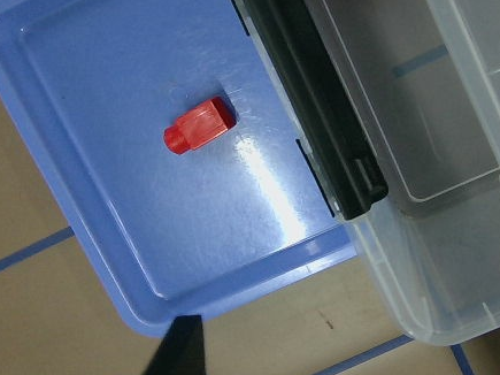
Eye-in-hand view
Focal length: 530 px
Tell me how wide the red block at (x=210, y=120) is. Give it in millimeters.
30 mm.
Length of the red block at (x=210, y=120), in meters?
0.062 m.
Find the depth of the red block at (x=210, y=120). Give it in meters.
0.457 m.
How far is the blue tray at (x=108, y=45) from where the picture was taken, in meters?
0.474 m.
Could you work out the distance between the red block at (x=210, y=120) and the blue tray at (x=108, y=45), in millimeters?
118 mm.
